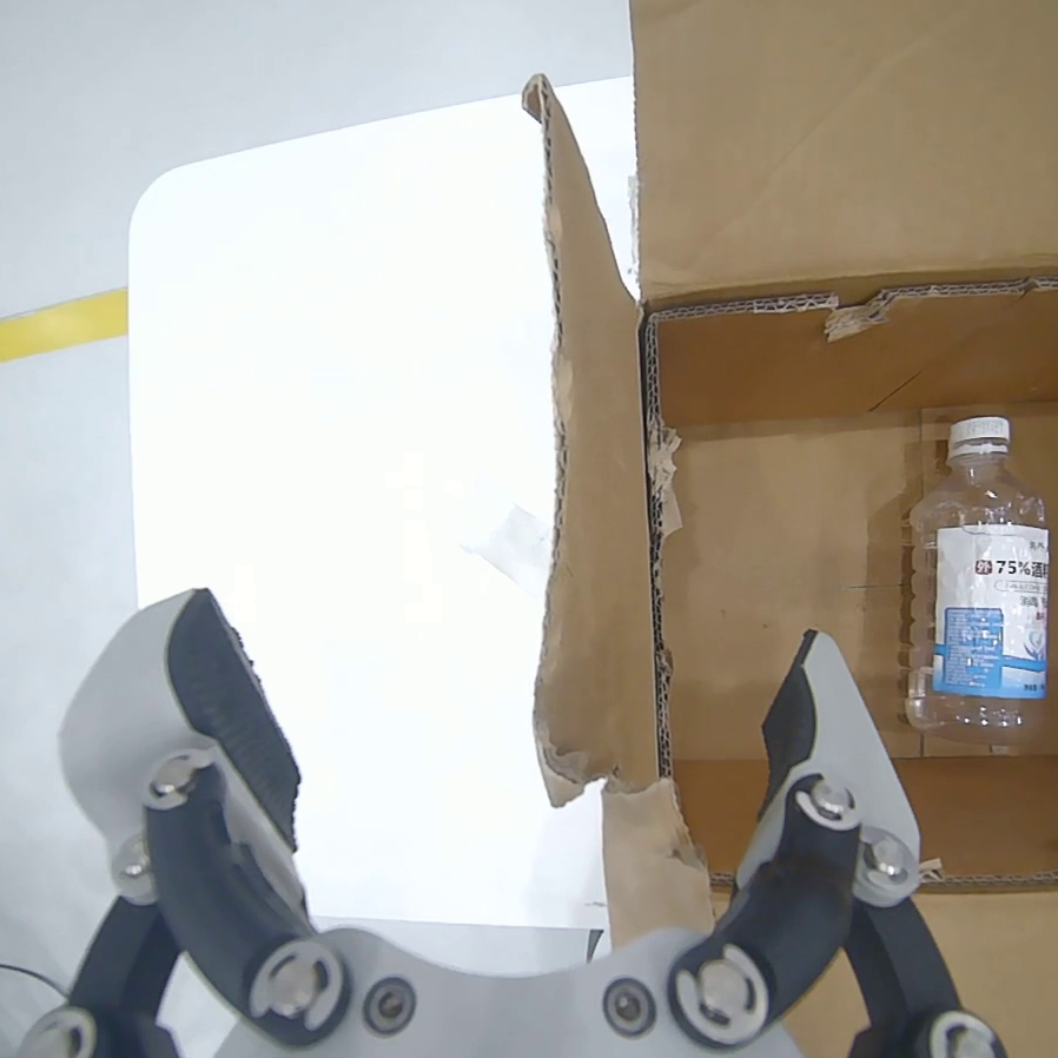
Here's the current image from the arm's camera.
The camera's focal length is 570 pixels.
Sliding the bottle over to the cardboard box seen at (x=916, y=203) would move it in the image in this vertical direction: up.
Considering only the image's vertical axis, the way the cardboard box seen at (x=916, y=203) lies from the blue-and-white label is up.
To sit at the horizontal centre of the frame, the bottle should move left.
